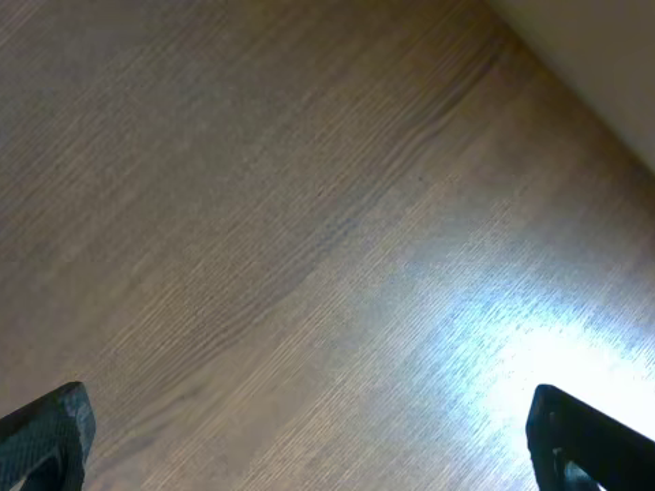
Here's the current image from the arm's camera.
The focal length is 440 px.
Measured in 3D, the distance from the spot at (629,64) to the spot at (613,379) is 24.8 cm.
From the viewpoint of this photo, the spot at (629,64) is 30.8 cm away.
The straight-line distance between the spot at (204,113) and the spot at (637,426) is 43.7 cm.
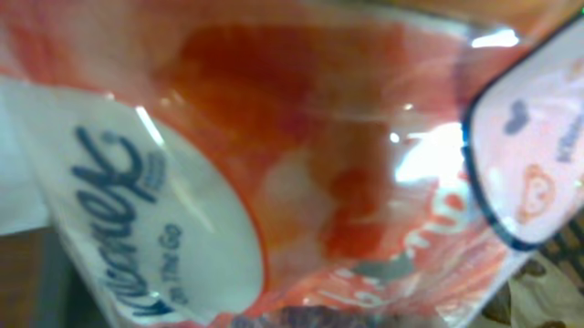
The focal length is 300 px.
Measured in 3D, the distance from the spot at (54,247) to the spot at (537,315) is 60.3 cm.
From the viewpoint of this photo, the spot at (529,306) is 27.9 cm away.
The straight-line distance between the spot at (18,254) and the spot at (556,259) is 68.9 cm.
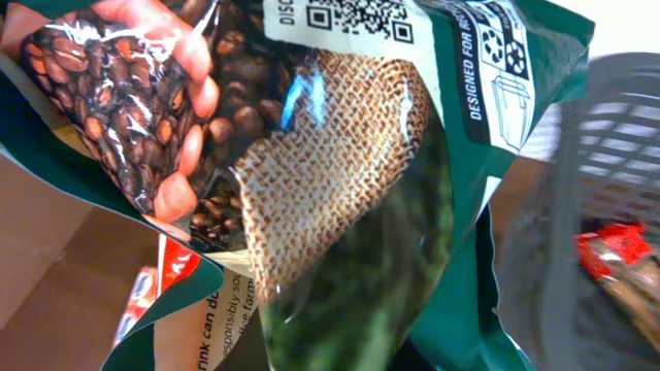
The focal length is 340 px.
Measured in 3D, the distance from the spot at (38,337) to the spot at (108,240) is 16.1 cm.
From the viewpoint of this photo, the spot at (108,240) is 55.6 cm away.
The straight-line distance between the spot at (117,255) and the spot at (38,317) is 13.7 cm.
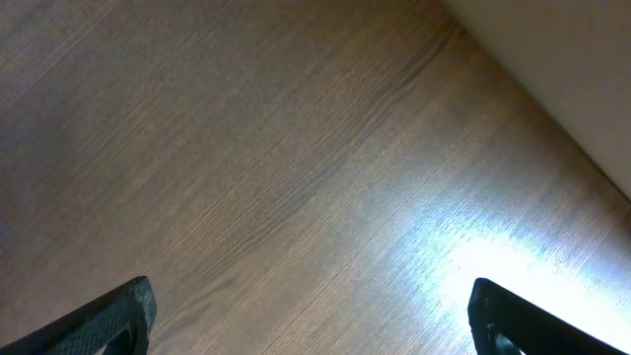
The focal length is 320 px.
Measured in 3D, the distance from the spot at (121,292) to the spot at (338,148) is 27.8 cm.
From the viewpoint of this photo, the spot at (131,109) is 31.6 cm away.
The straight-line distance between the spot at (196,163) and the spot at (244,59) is 11.7 cm.
